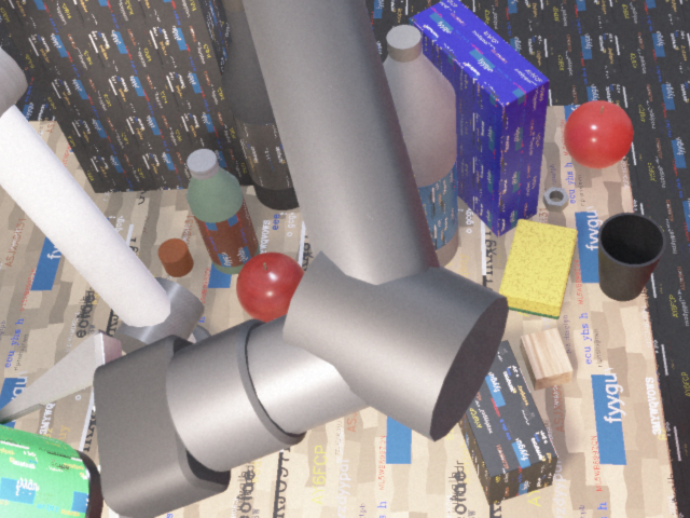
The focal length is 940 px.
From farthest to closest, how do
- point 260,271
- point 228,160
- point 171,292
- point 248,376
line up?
point 228,160, point 260,271, point 171,292, point 248,376

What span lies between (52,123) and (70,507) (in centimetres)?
78.6

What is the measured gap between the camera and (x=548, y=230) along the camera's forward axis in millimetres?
1026

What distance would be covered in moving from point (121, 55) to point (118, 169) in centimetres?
18.9

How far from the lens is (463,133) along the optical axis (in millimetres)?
999

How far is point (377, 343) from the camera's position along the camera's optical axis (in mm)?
434

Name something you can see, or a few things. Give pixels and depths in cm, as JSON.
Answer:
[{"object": "box", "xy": [508, 434], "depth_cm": 85.5}, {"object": "sponge", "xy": [538, 268], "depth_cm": 100.0}, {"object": "cylinder", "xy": [176, 257], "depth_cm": 105.9}]

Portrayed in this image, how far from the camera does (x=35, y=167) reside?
0.755 metres

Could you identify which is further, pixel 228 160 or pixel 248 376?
pixel 228 160

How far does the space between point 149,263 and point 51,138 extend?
0.845 ft

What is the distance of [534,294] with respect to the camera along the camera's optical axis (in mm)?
982

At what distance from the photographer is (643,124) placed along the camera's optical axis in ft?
7.199

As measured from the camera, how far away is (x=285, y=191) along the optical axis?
3.581ft

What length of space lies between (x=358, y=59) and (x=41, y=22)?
1.942 feet

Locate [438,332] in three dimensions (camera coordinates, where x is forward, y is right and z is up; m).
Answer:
(0.426, 0.042, -0.034)

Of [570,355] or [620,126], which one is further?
[620,126]

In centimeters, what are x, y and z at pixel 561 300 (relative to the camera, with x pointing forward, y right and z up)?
(97.5, 22.6, -4.3)

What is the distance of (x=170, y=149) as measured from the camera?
1.095 meters
